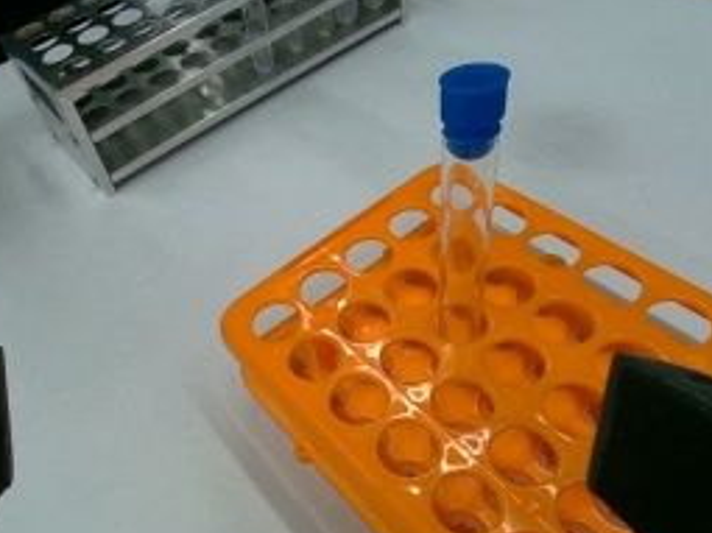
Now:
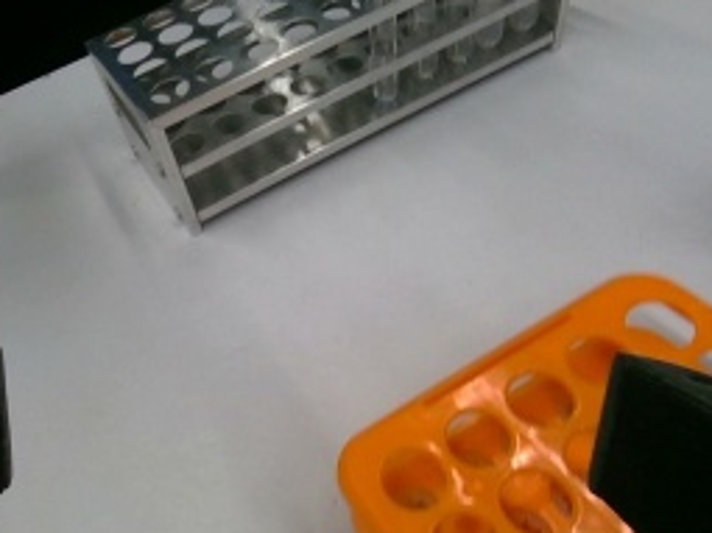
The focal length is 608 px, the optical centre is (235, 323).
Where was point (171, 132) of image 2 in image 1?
[80, 105]
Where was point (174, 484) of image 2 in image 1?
[102, 385]
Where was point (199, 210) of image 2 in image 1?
[112, 173]
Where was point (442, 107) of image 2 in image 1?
[315, 75]
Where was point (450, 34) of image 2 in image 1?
[311, 11]
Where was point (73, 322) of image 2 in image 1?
[8, 276]
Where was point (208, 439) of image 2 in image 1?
[128, 348]
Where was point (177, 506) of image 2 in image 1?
[105, 401]
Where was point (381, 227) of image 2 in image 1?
[266, 172]
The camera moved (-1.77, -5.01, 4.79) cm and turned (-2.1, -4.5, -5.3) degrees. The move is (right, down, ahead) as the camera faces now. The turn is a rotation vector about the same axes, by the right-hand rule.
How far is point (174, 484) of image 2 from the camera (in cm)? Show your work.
In image 1: (102, 385)
Lens distortion: small
With the camera's turn undone = (102, 385) rotated by (2.1, 4.5, 5.3) degrees = (147, 352)
Shift in y = 352 - 484 = -132 px
Pixels from centre = 352 - 323 = 29 px
Depth = (focal length * move down - pixels from centre * move ahead) / shift = (608 * (-5.01) - 29 * 4.79) / (-132) = (-3046.08 - 138.91) / (-132) = -3184.99 / (-132) = 24.1 cm
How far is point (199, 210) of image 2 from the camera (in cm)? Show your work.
In image 1: (112, 173)
Lens distortion: small
With the camera's turn undone = (112, 173) rotated by (2.1, 4.5, 5.3) degrees = (175, 143)
Shift in y = 143 - 210 = -67 px
Pixels from centre = 143 - 323 = -180 px
Depth = (focal length * move down - pixels from centre * move ahead) / shift = (608 * (-5.01) - (-180) * 4.79) / (-67) = (-3046.08 - (-862.2)) / (-67) = -2183.88 / (-67) = 32.6 cm
